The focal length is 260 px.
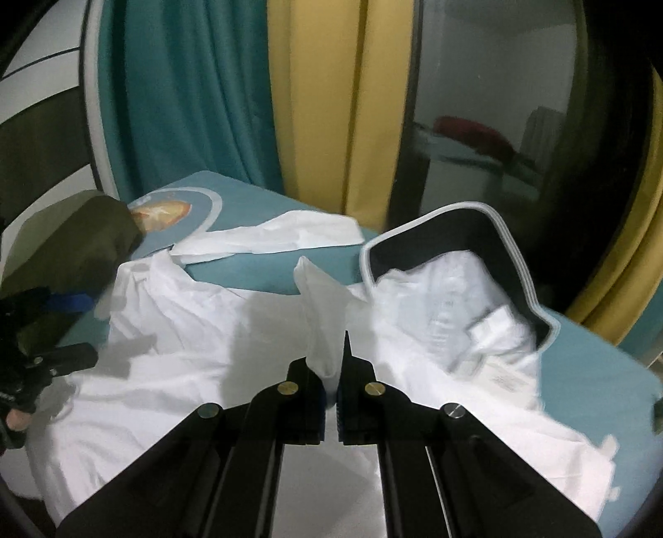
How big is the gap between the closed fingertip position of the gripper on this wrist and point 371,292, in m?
0.12

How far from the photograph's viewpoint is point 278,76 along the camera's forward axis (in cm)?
35.1

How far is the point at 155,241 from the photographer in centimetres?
33.9

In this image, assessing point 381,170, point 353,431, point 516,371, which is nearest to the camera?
point 353,431

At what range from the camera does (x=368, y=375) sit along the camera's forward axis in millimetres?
88

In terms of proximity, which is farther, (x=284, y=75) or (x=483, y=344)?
(x=284, y=75)

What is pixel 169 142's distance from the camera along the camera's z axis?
0.47 metres

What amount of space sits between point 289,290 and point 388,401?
0.22m

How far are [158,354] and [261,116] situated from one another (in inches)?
17.98

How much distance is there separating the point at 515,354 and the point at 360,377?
0.22 metres

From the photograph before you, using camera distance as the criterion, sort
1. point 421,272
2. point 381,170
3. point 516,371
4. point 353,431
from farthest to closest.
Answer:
point 381,170, point 421,272, point 516,371, point 353,431

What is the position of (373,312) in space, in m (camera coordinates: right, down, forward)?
(0.039, 0.035, 0.231)

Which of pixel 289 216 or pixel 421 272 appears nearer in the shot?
pixel 421 272

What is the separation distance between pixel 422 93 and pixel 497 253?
1.453 ft

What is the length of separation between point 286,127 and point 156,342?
1.332 ft

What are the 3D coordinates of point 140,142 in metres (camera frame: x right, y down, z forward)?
(-0.477, -0.331, 0.439)

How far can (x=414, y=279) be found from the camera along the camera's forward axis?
10.98 inches

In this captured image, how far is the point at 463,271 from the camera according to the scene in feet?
0.95

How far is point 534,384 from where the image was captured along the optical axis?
0.17m

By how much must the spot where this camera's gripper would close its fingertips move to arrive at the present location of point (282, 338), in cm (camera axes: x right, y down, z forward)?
(-4.6, 2.4, 10.1)

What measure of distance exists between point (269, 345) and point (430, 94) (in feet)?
2.00

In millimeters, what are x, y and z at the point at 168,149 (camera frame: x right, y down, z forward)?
(-402, -310, 483)

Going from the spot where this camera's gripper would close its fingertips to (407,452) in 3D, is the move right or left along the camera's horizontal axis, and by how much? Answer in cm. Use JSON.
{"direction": "right", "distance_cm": 1.8}

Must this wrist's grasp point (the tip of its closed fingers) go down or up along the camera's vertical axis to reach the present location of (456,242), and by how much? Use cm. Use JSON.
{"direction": "up", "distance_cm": 7.5}

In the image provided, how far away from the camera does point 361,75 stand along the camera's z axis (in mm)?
266

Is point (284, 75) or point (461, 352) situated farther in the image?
point (284, 75)

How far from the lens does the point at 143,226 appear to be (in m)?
0.36
